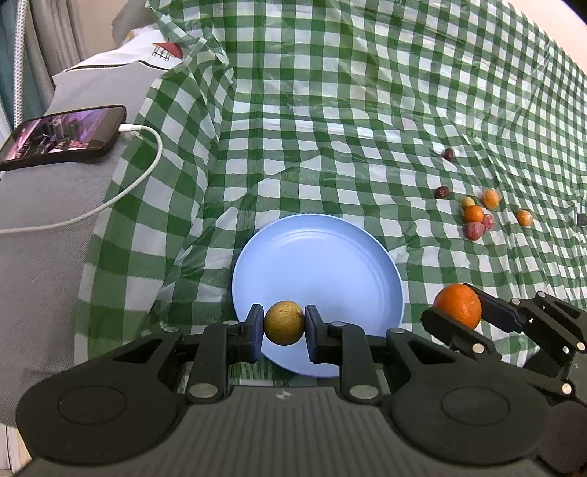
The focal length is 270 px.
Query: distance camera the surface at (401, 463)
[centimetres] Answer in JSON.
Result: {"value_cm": 3}
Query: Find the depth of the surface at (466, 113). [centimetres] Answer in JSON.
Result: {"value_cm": 53}
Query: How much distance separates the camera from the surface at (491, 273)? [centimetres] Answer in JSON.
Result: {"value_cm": 36}
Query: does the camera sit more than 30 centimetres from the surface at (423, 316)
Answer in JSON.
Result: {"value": false}
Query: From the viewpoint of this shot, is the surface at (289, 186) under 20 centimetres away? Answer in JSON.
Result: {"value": false}
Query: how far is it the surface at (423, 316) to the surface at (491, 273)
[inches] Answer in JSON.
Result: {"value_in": 13}
